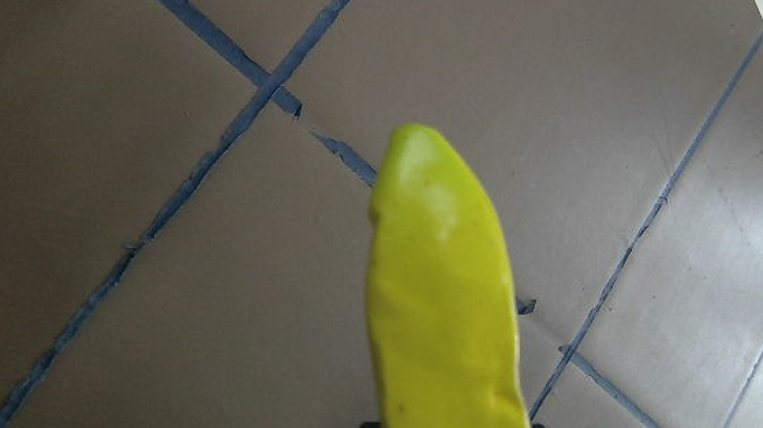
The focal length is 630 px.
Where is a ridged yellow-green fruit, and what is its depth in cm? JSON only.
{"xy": [441, 304], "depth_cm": 14.2}
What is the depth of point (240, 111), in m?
0.348
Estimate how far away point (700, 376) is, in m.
0.748
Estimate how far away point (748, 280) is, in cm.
77.1
